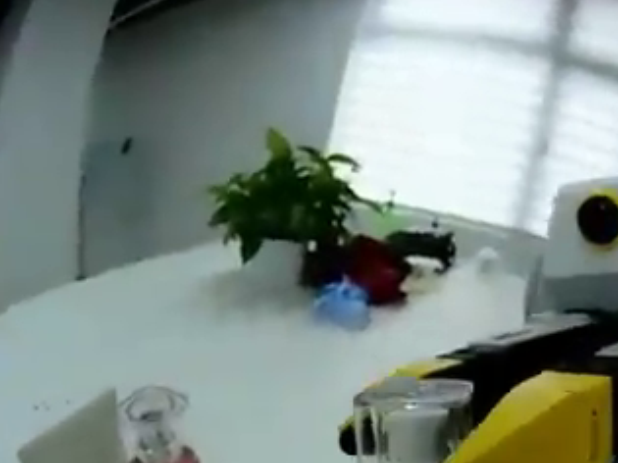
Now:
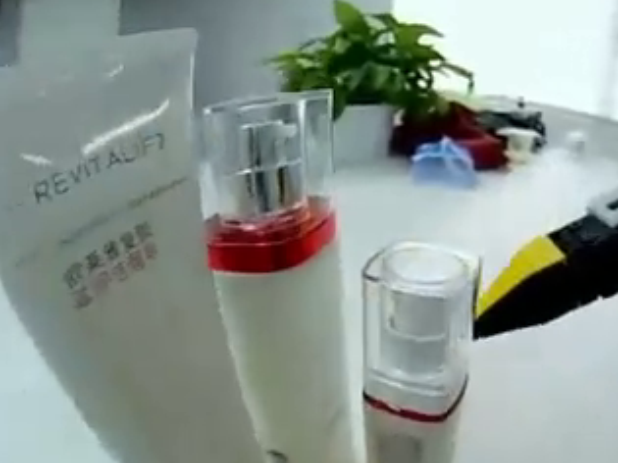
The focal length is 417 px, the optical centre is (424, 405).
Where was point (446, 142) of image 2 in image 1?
[345, 282]
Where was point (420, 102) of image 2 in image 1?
[331, 236]
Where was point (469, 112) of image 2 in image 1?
[376, 243]
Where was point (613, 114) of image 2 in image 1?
[529, 226]
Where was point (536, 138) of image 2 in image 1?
[438, 266]
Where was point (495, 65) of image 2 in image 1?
[420, 179]
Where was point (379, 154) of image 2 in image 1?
[292, 282]
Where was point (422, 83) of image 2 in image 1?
[333, 217]
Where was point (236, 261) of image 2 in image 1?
out of view
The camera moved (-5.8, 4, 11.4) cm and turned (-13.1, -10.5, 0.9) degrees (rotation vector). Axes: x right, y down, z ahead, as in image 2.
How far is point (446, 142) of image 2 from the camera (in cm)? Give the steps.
Match in image 1: (345, 282)
Lens distortion: too large to triangulate
Estimated depth ≈ 60.6 cm
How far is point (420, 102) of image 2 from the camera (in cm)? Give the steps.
Match in image 1: (331, 236)
Lens distortion: too large to triangulate
Estimated depth ≈ 69.7 cm
